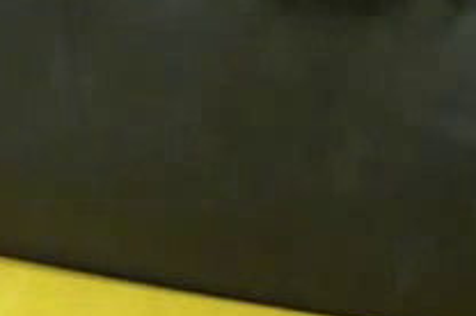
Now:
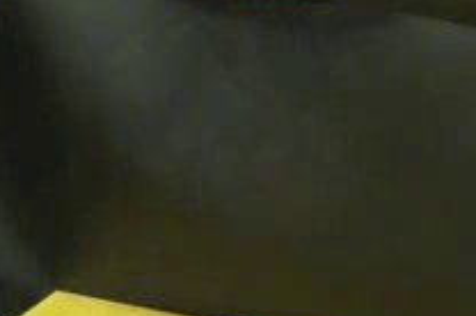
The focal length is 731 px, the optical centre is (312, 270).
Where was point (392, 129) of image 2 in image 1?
[131, 47]
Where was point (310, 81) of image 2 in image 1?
out of view
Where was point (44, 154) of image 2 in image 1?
out of view
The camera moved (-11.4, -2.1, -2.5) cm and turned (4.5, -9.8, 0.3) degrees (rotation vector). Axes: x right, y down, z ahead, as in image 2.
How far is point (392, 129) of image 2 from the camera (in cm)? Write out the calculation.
Same point in image 1: (131, 47)
Lens distortion: too large to triangulate
Depth ≈ 59.5 cm
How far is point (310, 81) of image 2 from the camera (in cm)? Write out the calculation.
Same point in image 1: out of view, so can't triangulate
Depth ≈ 58.1 cm
